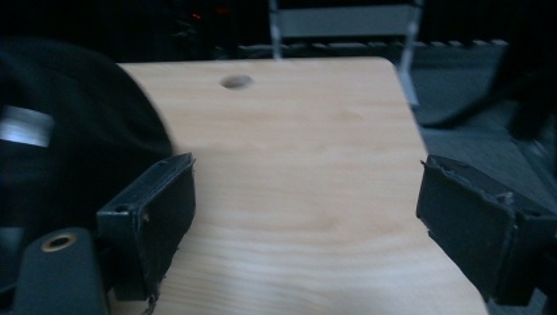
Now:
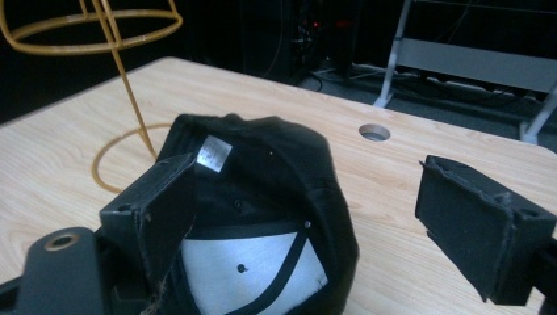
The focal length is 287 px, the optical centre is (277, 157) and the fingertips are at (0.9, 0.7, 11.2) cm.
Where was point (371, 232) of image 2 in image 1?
[234, 163]
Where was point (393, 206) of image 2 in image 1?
[253, 136]
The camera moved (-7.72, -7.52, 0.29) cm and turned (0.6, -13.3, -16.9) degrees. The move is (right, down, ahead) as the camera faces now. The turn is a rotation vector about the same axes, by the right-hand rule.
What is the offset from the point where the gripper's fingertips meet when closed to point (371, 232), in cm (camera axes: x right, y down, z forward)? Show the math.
Match in image 1: (234, 163)
Lens distortion: small
With the camera's turn undone = (234, 163) rotated by (-0.6, 13.3, 16.9) degrees = (300, 163)
Parallax in x = 300 - 371 = -71 px
Pixels from centre = 300 - 277 = 23 px
Depth = (focal length * move right - pixels from centre * move ahead) / parallax = (287 * (-7.72) - 23 * 0.29) / (-71) = (-2215.64 - 6.67) / (-71) = -2222.31 / (-71) = 31.3 cm
Right of the camera ~ 10.3 cm
Down from the camera ~ 8.4 cm
Offset = (right, down, depth) - fingertips = (10.3, 8.4, 31.3) - (0.9, 0.7, 11.2) = (9.4, 7.7, 20.1) cm
Would closing now pinch that exact spot? no
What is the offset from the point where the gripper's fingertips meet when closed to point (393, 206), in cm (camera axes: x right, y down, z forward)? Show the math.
Match in image 1: (253, 136)
Lens distortion: small
With the camera's turn undone = (253, 136) rotated by (-0.6, 13.3, 16.9) degrees = (326, 143)
Parallax in x = 326 - 393 = -67 px
Pixels from centre = 326 - 277 = 49 px
Depth = (focal length * move right - pixels from centre * move ahead) / parallax = (287 * (-7.72) - 49 * 0.29) / (-67) = (-2215.64 - 14.21) / (-67) = -2229.85 / (-67) = 33.3 cm
Right of the camera = (x - centre x) * depth / focal length = (393 - 277) * 33.3 / 287 = 13.5 cm
Down from the camera = (y - centre y) * depth / focal length = (206 - 157) * 33.3 / 287 = 5.7 cm
Offset = (right, down, depth) - fingertips = (13.5, 5.7, 33.3) - (0.9, 0.7, 11.2) = (12.6, 5.0, 22.1) cm
Would closing now pinch that exact spot? no
